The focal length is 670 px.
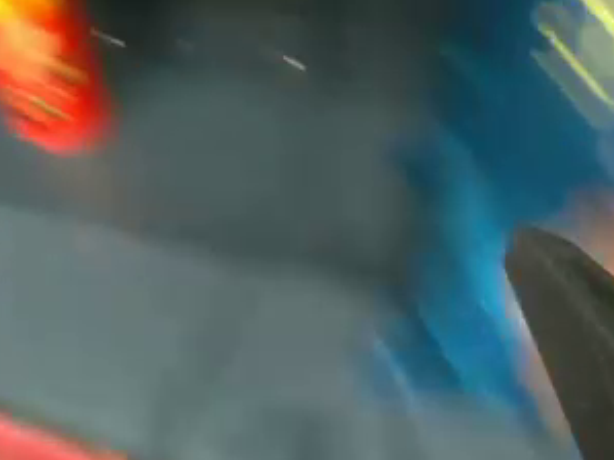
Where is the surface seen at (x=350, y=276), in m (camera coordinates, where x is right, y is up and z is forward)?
(0.022, -0.025, 0.373)

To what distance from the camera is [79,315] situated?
36.0cm

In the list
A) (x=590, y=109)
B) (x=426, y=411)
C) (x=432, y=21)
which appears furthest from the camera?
(x=432, y=21)

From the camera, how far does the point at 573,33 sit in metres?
0.240

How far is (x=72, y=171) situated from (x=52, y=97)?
4.9 cm

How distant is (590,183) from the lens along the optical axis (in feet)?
0.844

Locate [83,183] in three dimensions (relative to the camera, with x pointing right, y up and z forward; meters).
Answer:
(-0.143, 0.030, 0.422)

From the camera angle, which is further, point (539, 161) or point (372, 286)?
point (372, 286)

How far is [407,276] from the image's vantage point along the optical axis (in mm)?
371

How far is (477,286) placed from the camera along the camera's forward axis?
0.945 feet

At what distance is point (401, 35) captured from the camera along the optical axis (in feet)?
1.468

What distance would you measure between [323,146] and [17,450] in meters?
0.254

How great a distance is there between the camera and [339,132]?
44.2cm

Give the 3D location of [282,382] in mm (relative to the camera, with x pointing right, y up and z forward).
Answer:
(-12, -76, 333)

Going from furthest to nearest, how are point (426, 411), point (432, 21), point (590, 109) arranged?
point (432, 21) → point (426, 411) → point (590, 109)

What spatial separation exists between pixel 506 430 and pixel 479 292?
2.92 inches

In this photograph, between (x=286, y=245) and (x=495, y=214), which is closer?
(x=495, y=214)

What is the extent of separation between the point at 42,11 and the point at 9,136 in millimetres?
107

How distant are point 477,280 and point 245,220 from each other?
15.6 centimetres

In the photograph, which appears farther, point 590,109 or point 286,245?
point 286,245

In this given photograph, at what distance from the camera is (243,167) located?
1.397ft

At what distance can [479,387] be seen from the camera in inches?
12.98

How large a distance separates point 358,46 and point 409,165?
9.7 cm
